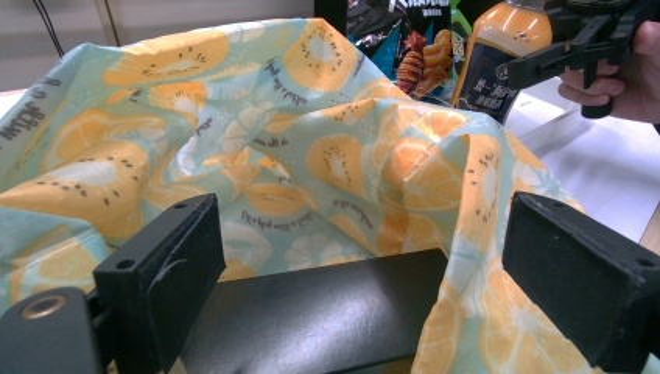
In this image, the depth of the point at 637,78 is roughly 29.1cm.
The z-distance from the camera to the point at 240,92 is 19.8cm.
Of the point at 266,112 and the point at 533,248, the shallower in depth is the point at 533,248.
